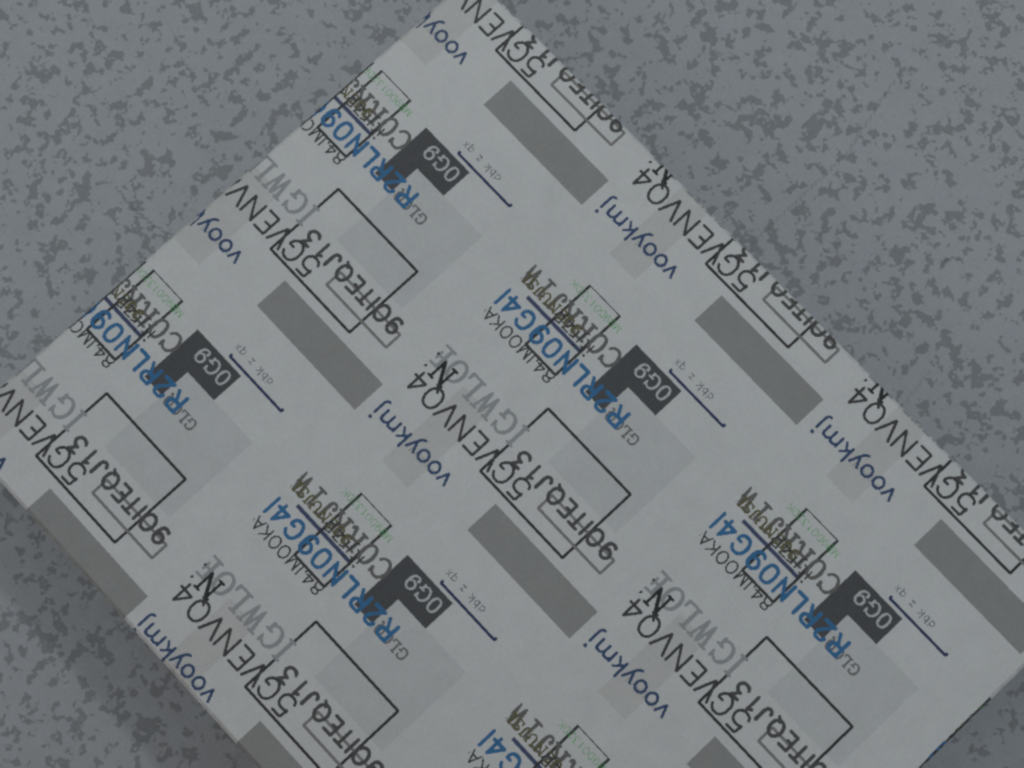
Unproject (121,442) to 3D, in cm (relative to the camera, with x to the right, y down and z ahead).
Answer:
(-9.3, 1.4, 54.4)

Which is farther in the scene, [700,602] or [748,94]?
[748,94]

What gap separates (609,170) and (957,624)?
0.138m

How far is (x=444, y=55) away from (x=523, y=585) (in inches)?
5.26

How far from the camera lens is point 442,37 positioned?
0.566 m

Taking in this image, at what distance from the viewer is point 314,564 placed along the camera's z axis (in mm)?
539

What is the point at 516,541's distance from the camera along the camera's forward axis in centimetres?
54.0

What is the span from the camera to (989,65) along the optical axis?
1.959ft

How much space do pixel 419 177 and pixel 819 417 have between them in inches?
4.48

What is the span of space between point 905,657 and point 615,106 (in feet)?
0.534

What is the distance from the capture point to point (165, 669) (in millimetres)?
563

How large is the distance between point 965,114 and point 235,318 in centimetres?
19.8

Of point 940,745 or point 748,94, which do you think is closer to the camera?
point 940,745

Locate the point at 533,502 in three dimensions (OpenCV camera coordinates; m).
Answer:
(0.005, 0.028, 0.542)

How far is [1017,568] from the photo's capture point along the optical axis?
1.770ft

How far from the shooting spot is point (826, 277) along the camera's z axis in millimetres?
585

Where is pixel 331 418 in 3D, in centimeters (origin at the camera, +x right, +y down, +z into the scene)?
(-4.3, 0.8, 54.6)

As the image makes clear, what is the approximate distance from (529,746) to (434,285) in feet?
0.371

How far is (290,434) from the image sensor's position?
54.5 centimetres

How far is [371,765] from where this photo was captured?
52.9 centimetres

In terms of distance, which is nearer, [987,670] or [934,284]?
[987,670]
